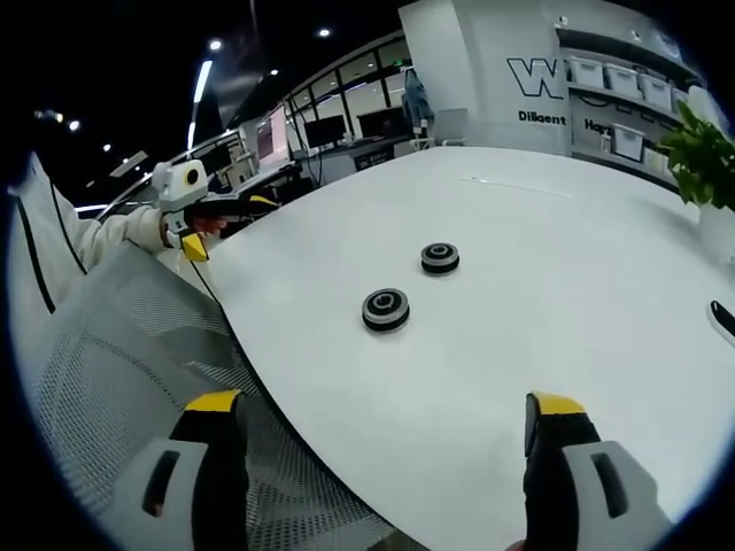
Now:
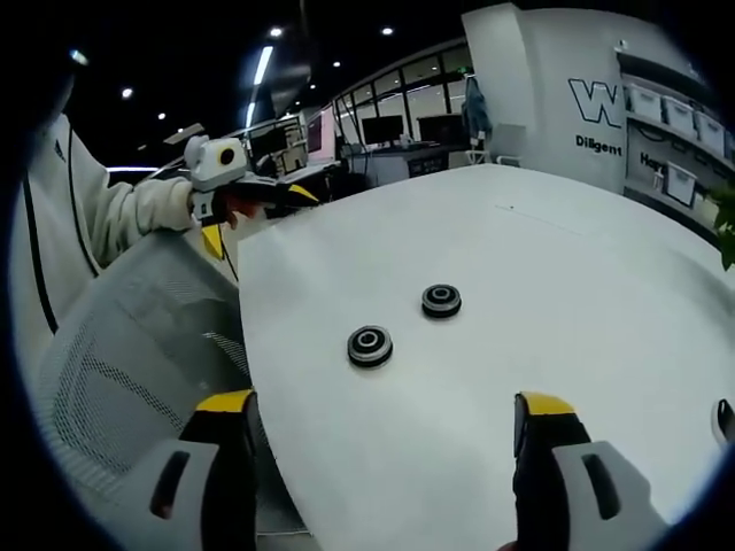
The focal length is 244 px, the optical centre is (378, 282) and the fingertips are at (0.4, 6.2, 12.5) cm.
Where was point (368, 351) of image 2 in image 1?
[385, 313]
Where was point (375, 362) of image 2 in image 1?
[394, 323]
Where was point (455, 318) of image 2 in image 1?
[456, 272]
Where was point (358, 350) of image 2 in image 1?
[375, 313]
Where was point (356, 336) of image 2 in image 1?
[371, 300]
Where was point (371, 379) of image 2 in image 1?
[392, 343]
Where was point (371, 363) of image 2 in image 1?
[390, 325]
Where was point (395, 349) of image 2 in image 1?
[411, 309]
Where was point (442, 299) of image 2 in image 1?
[441, 254]
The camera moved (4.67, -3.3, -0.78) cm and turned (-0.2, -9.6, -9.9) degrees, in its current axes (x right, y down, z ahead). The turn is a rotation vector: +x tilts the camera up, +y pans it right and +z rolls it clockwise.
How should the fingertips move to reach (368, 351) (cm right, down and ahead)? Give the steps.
Match in image 1: (385, 313)
Lens distortion: small
With the camera's turn undone = (385, 313) rotated by (0.2, 9.6, 9.9) degrees = (421, 317)
Disparity in x = 421 - 368 = 53 px
Pixels from centre = 421 - 378 = 43 px
Depth = (focal length · move right - pixels from centre · move ahead) / disparity = (244 · 4.67 - 43 · (-0.78)) / 53 = (1139.48 - (-33.54)) / 53 = 1173.02 / 53 = 22.1 cm
Right of the camera ≈ -1.0 cm
Down from the camera ≈ 6.5 cm
Offset = (right, down, depth) - fingertips = (-1.0, 6.5, 22.1) - (0.4, 6.2, 12.5) = (-1.4, 0.3, 9.6) cm
Between the fingers? no
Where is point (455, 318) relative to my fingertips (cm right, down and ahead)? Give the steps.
Match in image 1: (456, 272)
Lens distortion: small
With the camera's turn undone = (456, 272) rotated by (0.2, 9.6, 9.9) degrees = (505, 289)
Disparity in x = 505 - 455 = 50 px
Pixels from centre = 505 - 378 = 127 px
Depth = (focal length · move right - pixels from centre · move ahead) / disparity = (244 · 4.67 - 127 · (-0.78)) / 50 = (1139.48 - (-99.06)) / 50 = 1238.54 / 50 = 24.8 cm
Right of the camera ≈ 8.2 cm
Down from the camera ≈ 3.9 cm
Offset = (right, down, depth) - fingertips = (8.2, 3.9, 24.8) - (0.4, 6.2, 12.5) = (7.8, -2.3, 12.3) cm
Between the fingers? no
